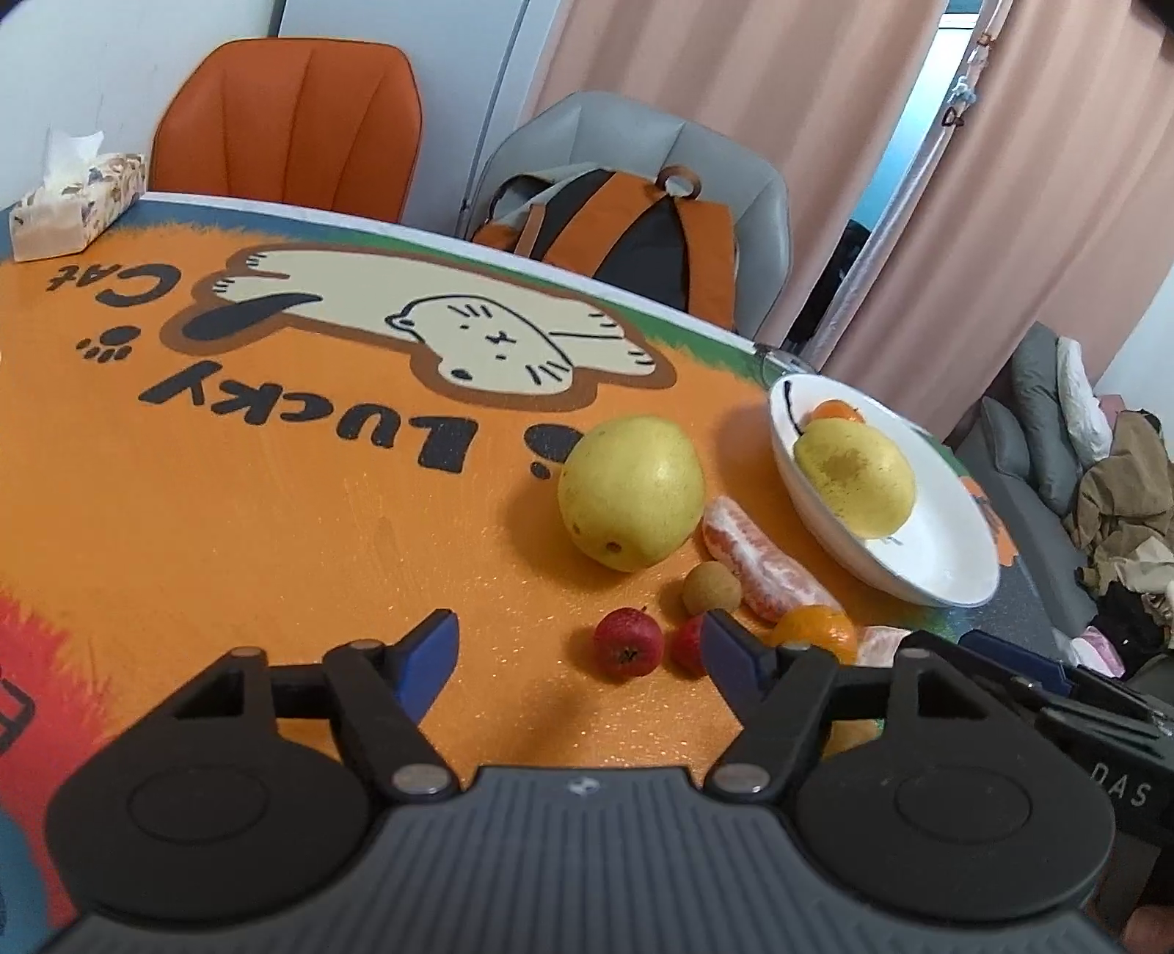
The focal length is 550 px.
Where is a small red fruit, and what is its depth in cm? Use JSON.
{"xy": [629, 641], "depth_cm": 18.9}
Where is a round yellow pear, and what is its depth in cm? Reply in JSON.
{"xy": [629, 481], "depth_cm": 20.3}
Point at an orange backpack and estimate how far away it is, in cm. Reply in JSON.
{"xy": [613, 227], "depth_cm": 64.8}
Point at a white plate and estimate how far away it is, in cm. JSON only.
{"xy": [943, 558], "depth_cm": 32.3}
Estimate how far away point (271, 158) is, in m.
0.702
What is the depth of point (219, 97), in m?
0.572
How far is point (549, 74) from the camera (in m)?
1.113
